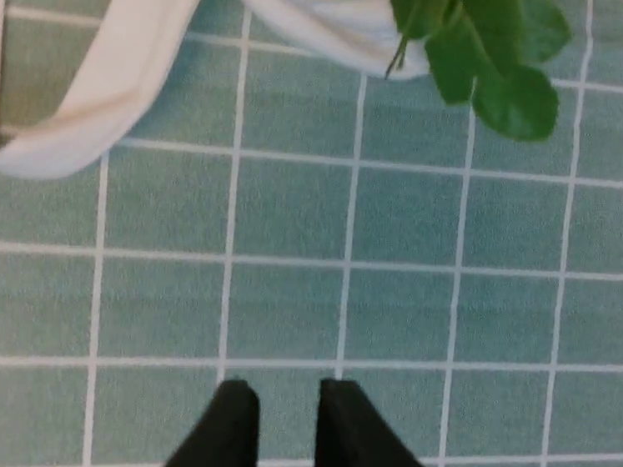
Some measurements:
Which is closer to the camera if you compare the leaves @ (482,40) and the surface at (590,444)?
leaves @ (482,40)
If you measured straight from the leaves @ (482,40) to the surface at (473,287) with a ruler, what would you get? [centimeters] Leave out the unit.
11.3
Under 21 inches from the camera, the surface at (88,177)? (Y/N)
Y
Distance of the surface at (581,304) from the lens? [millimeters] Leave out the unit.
325
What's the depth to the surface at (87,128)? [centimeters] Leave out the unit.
22.3
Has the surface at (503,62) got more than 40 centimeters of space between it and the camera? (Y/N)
N
